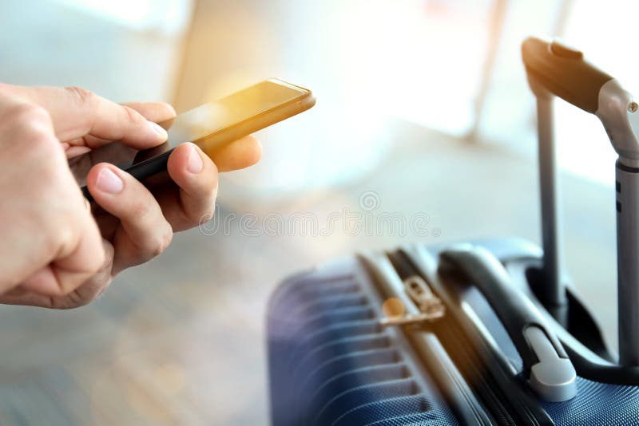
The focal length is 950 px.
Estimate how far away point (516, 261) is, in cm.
108.2
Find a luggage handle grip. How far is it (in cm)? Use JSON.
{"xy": [516, 320], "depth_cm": 87.5}
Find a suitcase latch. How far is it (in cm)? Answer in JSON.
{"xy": [420, 301], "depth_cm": 96.7}
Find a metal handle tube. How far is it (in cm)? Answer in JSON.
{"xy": [549, 204], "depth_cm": 105.9}
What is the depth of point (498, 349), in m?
0.884
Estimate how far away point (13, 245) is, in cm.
66.9
